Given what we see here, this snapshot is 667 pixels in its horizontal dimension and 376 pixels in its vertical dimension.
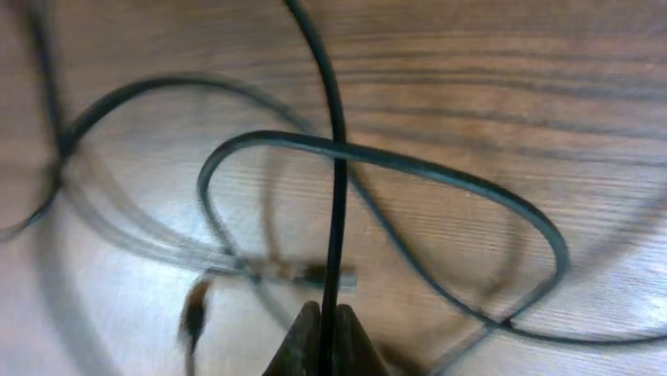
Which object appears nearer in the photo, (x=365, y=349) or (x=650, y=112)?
(x=365, y=349)

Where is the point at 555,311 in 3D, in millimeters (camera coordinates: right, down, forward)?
(89, 50, 149)

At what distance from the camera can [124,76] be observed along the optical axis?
171 mm

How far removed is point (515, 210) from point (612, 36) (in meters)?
0.063

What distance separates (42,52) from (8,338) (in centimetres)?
25.3

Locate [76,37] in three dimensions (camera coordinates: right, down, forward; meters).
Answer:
(-0.120, -0.071, 0.171)

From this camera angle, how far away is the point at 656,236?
0.420ft

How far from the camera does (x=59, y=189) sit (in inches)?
8.42

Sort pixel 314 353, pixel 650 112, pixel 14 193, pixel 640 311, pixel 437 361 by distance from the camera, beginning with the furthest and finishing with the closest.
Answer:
pixel 14 193 > pixel 437 361 > pixel 640 311 > pixel 650 112 > pixel 314 353

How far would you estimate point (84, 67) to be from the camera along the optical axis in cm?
17.6

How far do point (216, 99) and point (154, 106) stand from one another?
0.035 meters

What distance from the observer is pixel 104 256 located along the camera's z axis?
0.223m

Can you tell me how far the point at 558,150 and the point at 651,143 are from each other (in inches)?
1.03

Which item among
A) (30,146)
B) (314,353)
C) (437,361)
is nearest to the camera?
(314,353)

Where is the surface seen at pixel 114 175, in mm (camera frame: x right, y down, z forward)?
(-117, -6, 196)

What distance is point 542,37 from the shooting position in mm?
117

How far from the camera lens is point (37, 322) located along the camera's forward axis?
276 millimetres

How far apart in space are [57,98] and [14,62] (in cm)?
2.9

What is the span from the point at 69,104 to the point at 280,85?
12.0cm

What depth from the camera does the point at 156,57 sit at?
0.162 meters

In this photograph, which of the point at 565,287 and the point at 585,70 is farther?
the point at 565,287

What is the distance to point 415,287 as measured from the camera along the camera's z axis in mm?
165

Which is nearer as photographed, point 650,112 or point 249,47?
point 650,112
